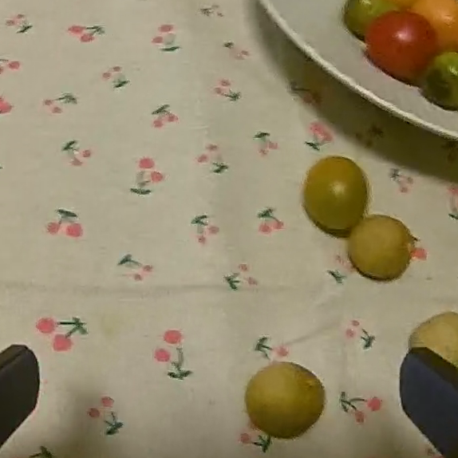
<question>Reading the photo as a north-up map, which of the small round yellow-green fruit at pixel <282, 395> or the red tomato at pixel <402, 42> would you reach first when walking in from its southern edge?
(A) the small round yellow-green fruit (B) the red tomato</question>
<answer>(A) the small round yellow-green fruit</answer>
<question>A shout from the camera bounces off each object. Which of the red tomato at pixel <402, 42> or the small round yellow-green fruit at pixel <282, 395> sends its echo back slower?
(A) the small round yellow-green fruit (B) the red tomato</question>
<answer>(B) the red tomato</answer>
<question>From the camera's view, does putting your hand on the left side of the red tomato at pixel <402, 42> and pushing move the red tomato at pixel <402, 42> toward the small round yellow-green fruit at pixel <282, 395>?
(A) no (B) yes</question>
<answer>(A) no</answer>
<question>If the small round yellow-green fruit at pixel <282, 395> is nudged a bit to the left in the camera view, does the horizontal gap between it and the red tomato at pixel <402, 42> shrink?
(A) yes (B) no</question>
<answer>(B) no</answer>
<question>Is the claim 'the small round yellow-green fruit at pixel <282, 395> is nearer the camera than the red tomato at pixel <402, 42>' true?
(A) no (B) yes</question>
<answer>(B) yes</answer>
<question>If the photo is trimmed a little at a time from the bottom, which of the small round yellow-green fruit at pixel <282, 395> or the red tomato at pixel <402, 42> gets cut off first?
(A) the red tomato (B) the small round yellow-green fruit</question>
<answer>(B) the small round yellow-green fruit</answer>
